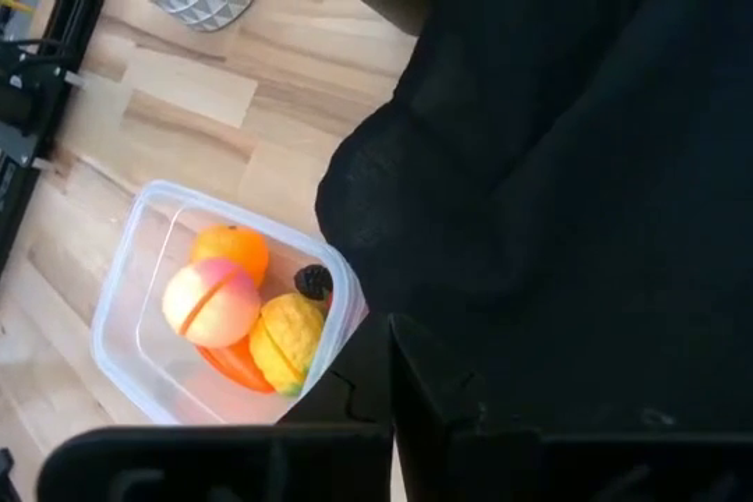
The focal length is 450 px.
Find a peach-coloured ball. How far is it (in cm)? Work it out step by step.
Pixel: (209, 300)
Edge pixels: (179, 270), (244, 335)
Size in the image = sqrt((244 - 179)^2 + (335 - 270)^2) = 92 px
Real size ≈ 5.2 cm
Depth = focal length * real size / size in the image = 450 * 5.2 / 92 = 25.4 cm
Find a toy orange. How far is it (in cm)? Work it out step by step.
Pixel: (234, 243)
Edge pixels: (197, 236), (268, 263)
Size in the image = sqrt((268 - 197)^2 + (263 - 236)^2) = 76 px
Real size ≈ 5.1 cm
Depth = focal length * real size / size in the image = 450 * 5.1 / 76 = 30.2 cm
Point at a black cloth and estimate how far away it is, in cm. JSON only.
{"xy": [559, 201], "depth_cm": 19.7}
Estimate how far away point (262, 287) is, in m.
0.321
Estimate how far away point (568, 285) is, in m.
0.202
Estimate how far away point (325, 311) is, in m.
0.279
